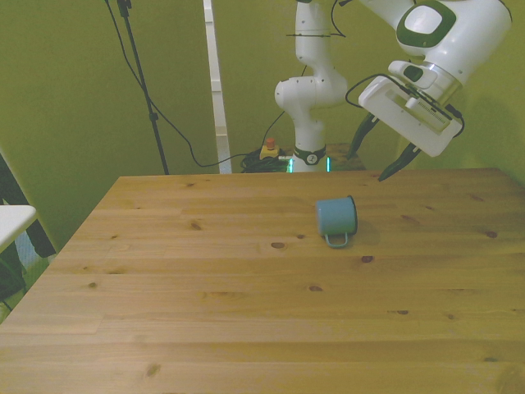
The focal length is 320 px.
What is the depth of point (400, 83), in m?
0.58
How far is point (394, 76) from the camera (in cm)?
58.1
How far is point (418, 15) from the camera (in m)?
0.59
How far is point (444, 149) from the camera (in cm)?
63.8
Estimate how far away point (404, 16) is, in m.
0.61
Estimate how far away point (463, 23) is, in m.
0.55
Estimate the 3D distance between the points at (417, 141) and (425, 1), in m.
0.25
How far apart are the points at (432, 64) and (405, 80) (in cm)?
5.9
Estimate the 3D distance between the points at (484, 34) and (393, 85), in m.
0.15
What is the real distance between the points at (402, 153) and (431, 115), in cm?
8.7
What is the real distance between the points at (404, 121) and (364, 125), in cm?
7.2
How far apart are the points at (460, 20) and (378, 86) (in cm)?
16.4
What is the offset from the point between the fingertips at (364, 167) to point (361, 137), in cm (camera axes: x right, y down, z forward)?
-1.8, -5.7, -3.8
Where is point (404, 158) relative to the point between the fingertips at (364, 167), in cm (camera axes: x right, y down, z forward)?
7.2, -1.8, -2.6
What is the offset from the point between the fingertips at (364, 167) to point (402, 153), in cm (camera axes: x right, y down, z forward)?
7.0, -2.8, -2.3
